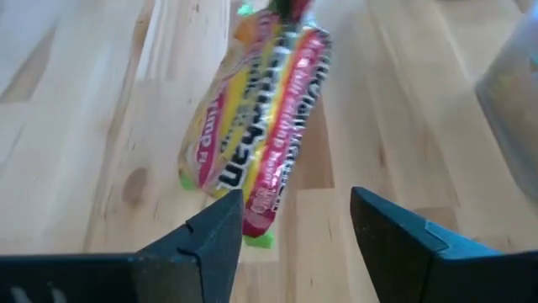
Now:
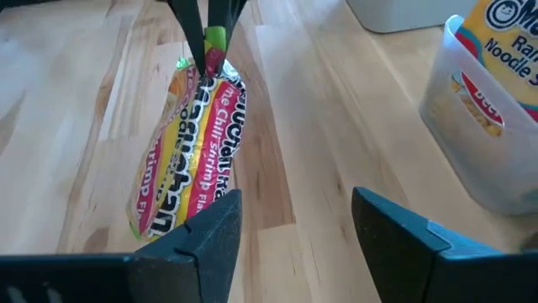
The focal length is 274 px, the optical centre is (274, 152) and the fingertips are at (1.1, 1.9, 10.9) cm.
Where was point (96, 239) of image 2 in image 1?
[136, 178]
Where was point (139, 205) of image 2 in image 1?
[200, 155]
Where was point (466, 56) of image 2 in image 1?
out of view
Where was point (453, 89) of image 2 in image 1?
[529, 70]
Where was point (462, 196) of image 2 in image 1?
[508, 182]
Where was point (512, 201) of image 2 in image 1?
out of view
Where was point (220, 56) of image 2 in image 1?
[306, 2]
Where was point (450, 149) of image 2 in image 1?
[505, 134]
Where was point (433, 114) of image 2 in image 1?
[492, 94]
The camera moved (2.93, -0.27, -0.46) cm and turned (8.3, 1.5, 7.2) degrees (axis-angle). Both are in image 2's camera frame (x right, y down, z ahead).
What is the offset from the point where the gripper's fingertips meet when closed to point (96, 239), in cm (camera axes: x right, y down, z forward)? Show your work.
Match in image 1: (136, 178)
Lens distortion: small
Corrected for the turn = (136, 178) rotated by (-8.3, -1.5, -7.2) degrees = (130, 238)
Disparity in x = 130 - 96 = 34 px
Pixels from centre = 130 - 274 = -144 px
Depth = (focal length * move right - pixels from centre * move ahead) / disparity = (274 * 2.93 - (-144) * (-0.46)) / 34 = (802.82 - 66.24) / 34 = 736.58 / 34 = 21.7 cm
Right of the camera ≈ -14.3 cm
Down from the camera ≈ 7.0 cm
From the fingertips = (right, down, depth) - fingertips = (-14.3, 7.0, 21.7) - (1.1, 1.9, 10.9) = (-15.4, 5.1, 10.8) cm
Is that point where the fingertips would close? no
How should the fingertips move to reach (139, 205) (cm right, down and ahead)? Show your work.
Match in image 1: (200, 155)
Lens distortion: small
Corrected for the turn = (200, 155) rotated by (-8.3, -1.5, -7.2) degrees = (195, 205)
Disparity in x = 195 - 139 = 56 px
Pixels from centre = 195 - 274 = -79 px
Depth = (focal length * move right - pixels from centre * move ahead) / disparity = (274 * 2.93 - (-79) * (-0.46)) / 56 = (802.82 - 36.34) / 56 = 766.48 / 56 = 13.7 cm
Right of the camera = (x - centre x) * depth / focal length = (139 - 274) * 13.7 / 274 = -6.8 cm
Down from the camera = (y - centre y) * depth / focal length = (205 - 152) * 13.7 / 274 = 2.6 cm
From the fingertips = (right, down, depth) - fingertips = (-6.8, 2.6, 13.7) - (1.1, 1.9, 10.9) = (-7.9, 0.7, 2.8) cm
Is that point where the fingertips would close? no
